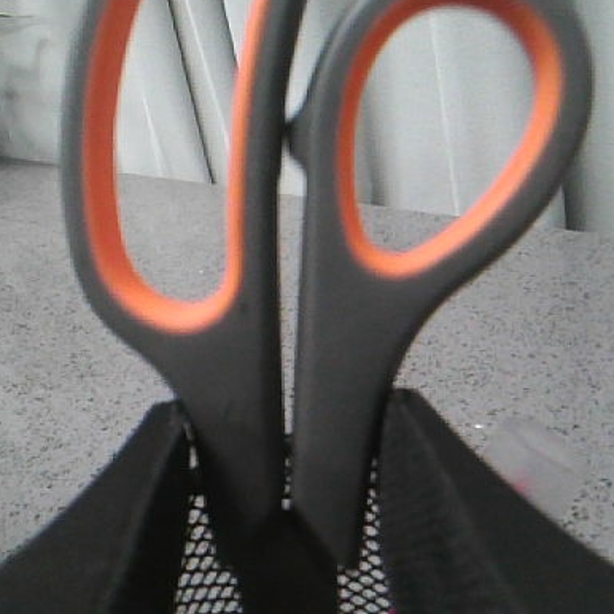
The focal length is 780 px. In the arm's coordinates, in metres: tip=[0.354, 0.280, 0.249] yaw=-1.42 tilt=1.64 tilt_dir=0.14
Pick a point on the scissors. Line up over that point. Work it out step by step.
Scissors: at (368, 296)
Where the gripper would land: (292, 452)
Offset right in the picture ≈ 0.015 m
Offset up in the picture ≈ -0.009 m (measured parallel to the ground, though from here the point appears above the landing spot)
Picture right, in the arm's axes = (cos(yaw), sin(yaw)) = (cos(-1.42), sin(-1.42)) = (0.150, -0.989)
Picture up, in the arm's axes = (-sin(yaw), cos(yaw)) = (0.989, 0.150)
Move = offset right × picture right + offset up × picture up = 0.015 × (0.150, -0.989) + (-0.009) × (0.989, 0.150) = (-0.007, -0.016) m
New position = tip + move = (0.354, 0.280) + (-0.007, -0.016) = (0.347, 0.264) m
Length of the move = √((-0.007)² + (-0.016)²) = 0.017 m
Lined up before the move (within 0.02 m)? 0.017 < 0.02, so yes
